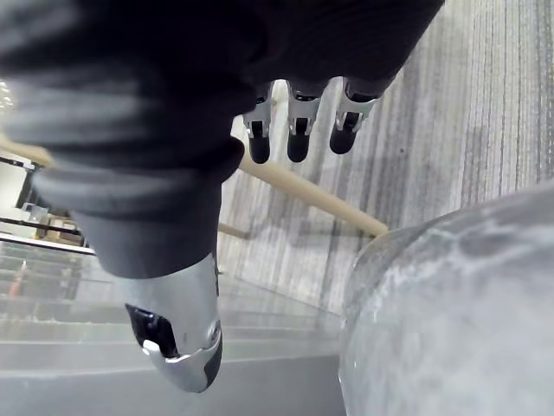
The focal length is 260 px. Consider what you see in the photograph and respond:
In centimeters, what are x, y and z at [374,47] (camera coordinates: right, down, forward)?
(2.8, -4.6, 7.0)

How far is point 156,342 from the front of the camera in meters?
0.074

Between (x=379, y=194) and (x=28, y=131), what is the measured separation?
1.490 ft

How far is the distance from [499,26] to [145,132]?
54.0cm

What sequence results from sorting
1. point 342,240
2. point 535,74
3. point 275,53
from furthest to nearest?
point 342,240
point 535,74
point 275,53

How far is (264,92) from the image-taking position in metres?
0.116

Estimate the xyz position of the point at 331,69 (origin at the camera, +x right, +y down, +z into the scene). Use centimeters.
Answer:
(1.8, -4.3, 7.5)

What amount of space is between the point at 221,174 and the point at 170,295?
1.35 inches

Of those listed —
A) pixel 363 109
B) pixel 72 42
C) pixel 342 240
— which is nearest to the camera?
pixel 72 42

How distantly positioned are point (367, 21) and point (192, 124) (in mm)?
48

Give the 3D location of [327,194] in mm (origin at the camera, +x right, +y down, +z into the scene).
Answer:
(79, -32, 360)

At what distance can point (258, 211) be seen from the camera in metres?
0.710

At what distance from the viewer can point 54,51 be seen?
1.50 inches

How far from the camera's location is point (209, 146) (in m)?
0.056

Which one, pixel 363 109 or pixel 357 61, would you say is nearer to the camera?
pixel 357 61

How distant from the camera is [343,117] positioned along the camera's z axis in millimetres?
155

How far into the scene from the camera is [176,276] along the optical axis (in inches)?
2.56

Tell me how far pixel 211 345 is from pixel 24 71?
81 mm

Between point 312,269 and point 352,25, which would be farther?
point 312,269

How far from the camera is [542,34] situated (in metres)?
0.320

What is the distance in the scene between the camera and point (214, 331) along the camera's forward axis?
83 mm

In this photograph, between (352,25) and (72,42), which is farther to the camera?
(352,25)

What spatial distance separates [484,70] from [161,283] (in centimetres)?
50.3
